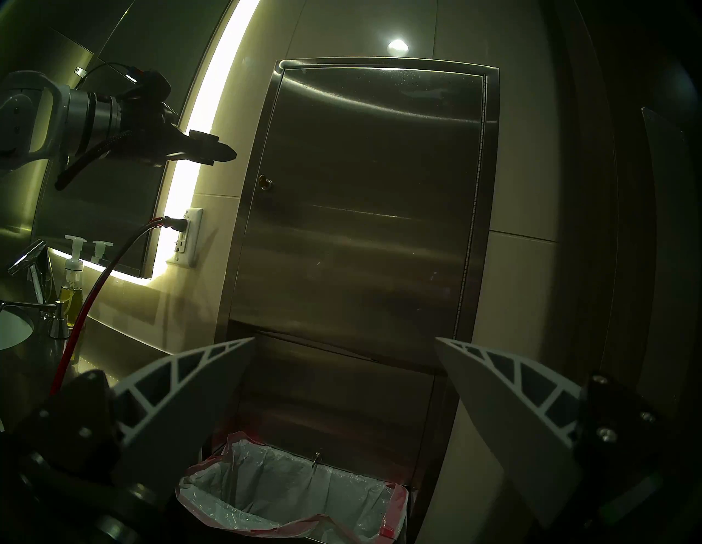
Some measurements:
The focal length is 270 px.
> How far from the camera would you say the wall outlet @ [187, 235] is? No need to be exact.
51 centimetres
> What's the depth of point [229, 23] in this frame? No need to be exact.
52 centimetres
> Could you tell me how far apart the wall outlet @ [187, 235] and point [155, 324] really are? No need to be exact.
20 centimetres
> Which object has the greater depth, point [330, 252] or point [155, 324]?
point [155, 324]
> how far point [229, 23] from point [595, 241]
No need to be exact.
88 centimetres
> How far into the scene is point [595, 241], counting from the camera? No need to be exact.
36 centimetres
